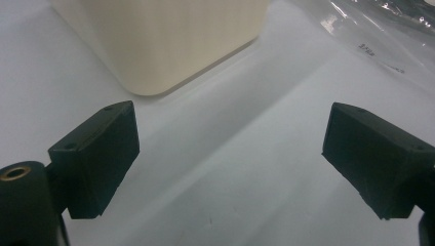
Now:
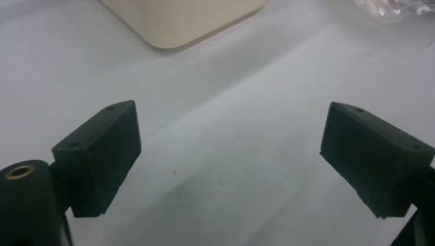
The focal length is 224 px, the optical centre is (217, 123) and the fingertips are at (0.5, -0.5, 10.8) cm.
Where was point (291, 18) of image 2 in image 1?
[292, 47]
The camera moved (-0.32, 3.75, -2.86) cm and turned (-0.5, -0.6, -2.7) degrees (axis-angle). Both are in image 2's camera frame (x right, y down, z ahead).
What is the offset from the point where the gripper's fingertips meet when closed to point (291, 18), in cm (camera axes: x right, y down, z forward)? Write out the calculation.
Same point in image 1: (292, 47)
Lens distortion: small
Corrected for the turn = (292, 47) rotated by (0.5, 0.6, 2.7) degrees = (298, 48)
Shift in y = 48 - 18 = 30 px
Pixels from centre = 48 - 123 = -75 px
Depth = (focal length × move down - pixels from centre × move ahead) / shift = (224 × 3.75 - (-75) × (-2.86)) / 30 = (840 - 214.5) / 30 = 625.5 / 30 = 20.9 cm
Right of the camera = (x - centre x) × depth / focal length = (291 - 217) × 20.9 / 224 = 6.9 cm
Down from the camera = (y - centre y) × depth / focal length = (18 - 123) × 20.9 / 224 = -9.8 cm
From the fingertips = (right, down, depth) - fingertips = (6.9, -9.8, 20.9) - (0.5, -0.5, 10.8) = (6.4, -9.3, 10.1) cm
Is that point where the fingertips would close? no
